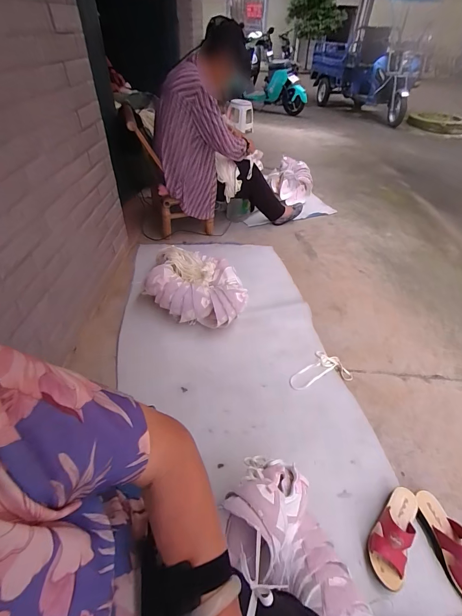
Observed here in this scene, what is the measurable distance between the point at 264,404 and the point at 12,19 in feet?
3.944

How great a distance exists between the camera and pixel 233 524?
605 millimetres

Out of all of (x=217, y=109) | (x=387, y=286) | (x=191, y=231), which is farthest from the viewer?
(x=191, y=231)

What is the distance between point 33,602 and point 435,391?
130.0cm

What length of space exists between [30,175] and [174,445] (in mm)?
848

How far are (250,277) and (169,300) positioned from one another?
0.486 m

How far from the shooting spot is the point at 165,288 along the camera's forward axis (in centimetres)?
119.2

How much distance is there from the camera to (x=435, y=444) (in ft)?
3.227

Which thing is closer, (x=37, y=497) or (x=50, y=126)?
(x=37, y=497)

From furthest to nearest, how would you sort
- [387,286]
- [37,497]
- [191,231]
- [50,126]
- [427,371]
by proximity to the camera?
[191,231]
[387,286]
[427,371]
[50,126]
[37,497]

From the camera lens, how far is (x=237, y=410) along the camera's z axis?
3.293 feet

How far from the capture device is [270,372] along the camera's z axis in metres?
1.129

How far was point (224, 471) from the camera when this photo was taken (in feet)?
2.839

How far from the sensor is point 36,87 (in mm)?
802

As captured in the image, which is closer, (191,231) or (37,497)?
(37,497)

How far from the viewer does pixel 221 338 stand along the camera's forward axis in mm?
1229

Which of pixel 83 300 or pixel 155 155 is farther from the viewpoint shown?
pixel 155 155

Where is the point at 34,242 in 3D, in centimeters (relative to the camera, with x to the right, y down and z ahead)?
(-54.6, -18.3, 84.2)

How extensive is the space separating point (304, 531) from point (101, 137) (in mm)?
1419

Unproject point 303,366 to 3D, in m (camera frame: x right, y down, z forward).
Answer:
(0.276, 0.223, 1.158)

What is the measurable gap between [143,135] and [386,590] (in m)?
1.767

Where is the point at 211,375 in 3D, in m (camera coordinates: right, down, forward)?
(-0.070, 0.243, 1.090)

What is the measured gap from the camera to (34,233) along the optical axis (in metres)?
0.838
